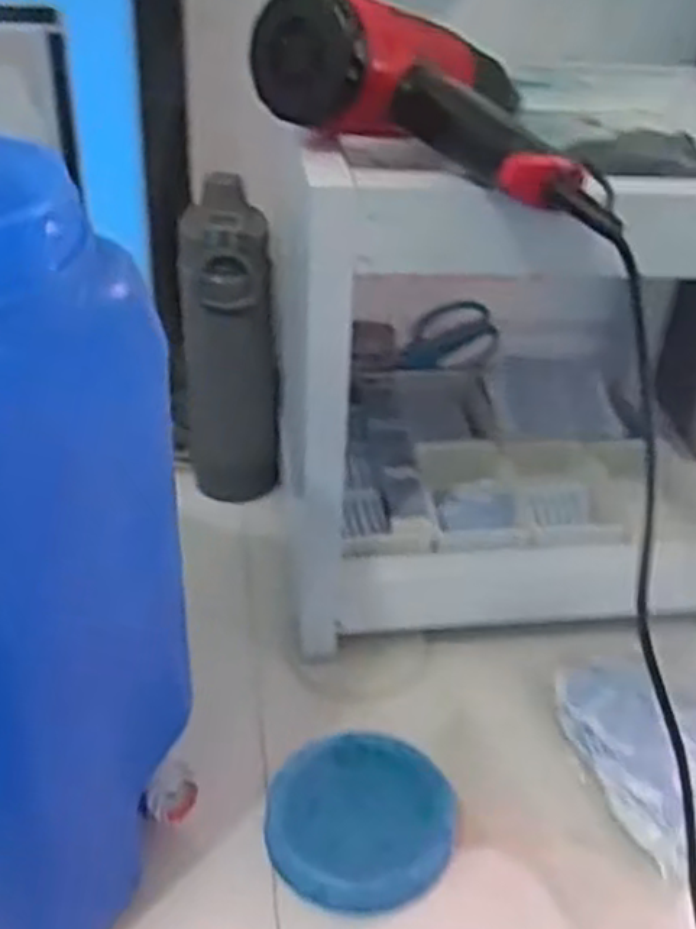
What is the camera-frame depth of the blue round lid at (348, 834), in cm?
62.8
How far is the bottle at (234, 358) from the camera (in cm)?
81.9
